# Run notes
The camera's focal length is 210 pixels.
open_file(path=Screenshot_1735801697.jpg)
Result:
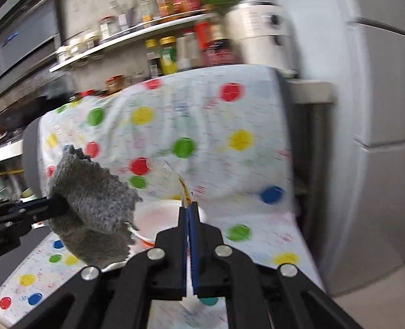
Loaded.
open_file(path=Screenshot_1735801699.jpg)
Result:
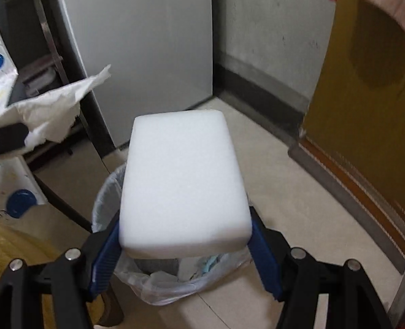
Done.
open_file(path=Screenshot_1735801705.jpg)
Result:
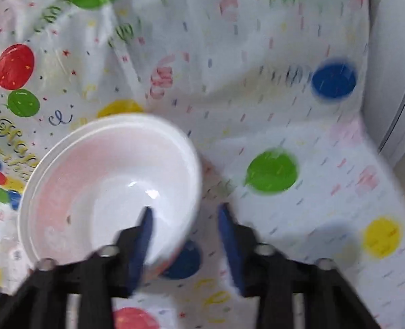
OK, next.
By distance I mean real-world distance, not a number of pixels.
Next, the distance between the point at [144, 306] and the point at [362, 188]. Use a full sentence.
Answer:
The segment joining the point at [144, 306] and the point at [362, 188] has a length of 22.0 centimetres.
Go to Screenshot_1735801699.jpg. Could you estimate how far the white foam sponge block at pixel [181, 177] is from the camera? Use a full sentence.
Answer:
The camera sees the white foam sponge block at pixel [181, 177] at a depth of 11.4 centimetres.
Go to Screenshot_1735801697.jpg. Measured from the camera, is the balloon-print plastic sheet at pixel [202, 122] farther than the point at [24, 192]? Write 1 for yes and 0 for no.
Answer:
0
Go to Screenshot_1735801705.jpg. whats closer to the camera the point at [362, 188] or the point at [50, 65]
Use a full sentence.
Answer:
Comparing the point at [362, 188] with the point at [50, 65], the nearer to the camera is the point at [50, 65].
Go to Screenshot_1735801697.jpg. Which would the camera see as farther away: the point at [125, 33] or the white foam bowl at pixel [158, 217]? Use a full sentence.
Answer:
Ranking the point at [125, 33] and the white foam bowl at pixel [158, 217] by depth, the farther comes out as the point at [125, 33].
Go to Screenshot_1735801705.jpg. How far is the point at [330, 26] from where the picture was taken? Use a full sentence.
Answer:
Measured from the camera, the point at [330, 26] is 11.9 centimetres away.
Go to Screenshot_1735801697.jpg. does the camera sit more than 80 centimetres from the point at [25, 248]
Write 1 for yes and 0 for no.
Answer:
0
